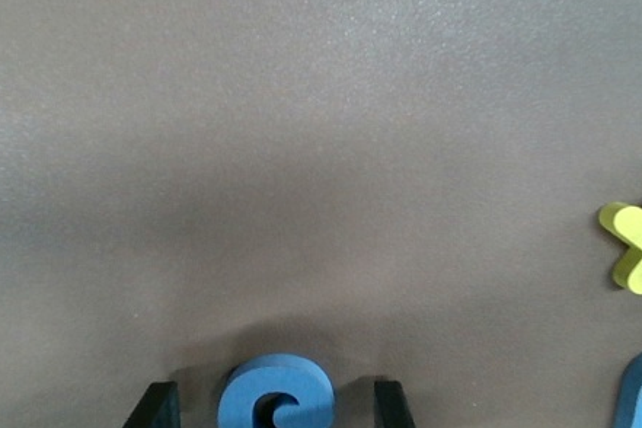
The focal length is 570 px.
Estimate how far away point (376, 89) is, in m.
0.145
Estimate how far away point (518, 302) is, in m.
0.155
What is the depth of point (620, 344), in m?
0.158
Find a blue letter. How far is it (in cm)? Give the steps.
Position in the image: (277, 401)
Endpoints: (219, 412), (332, 412)
Apparent size = 332 − 219 = 113 px
Physical size ≈ 3.1 cm
Depth = focal length × physical size ÷ apparent size = 570 × 3.1 ÷ 113 = 15.6 cm
